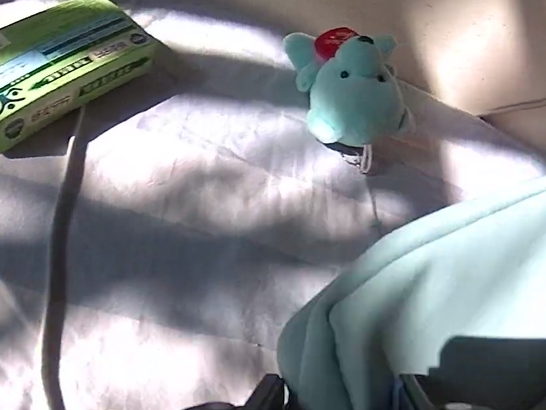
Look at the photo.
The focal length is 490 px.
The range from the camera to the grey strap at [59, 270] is 213 mm.
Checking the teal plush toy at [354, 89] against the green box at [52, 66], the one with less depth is the green box.
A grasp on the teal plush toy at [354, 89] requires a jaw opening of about 70 mm.
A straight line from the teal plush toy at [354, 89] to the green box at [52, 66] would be 204 mm long.
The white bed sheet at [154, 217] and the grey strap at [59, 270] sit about 62 mm from each other.
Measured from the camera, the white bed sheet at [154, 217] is 254 mm away.
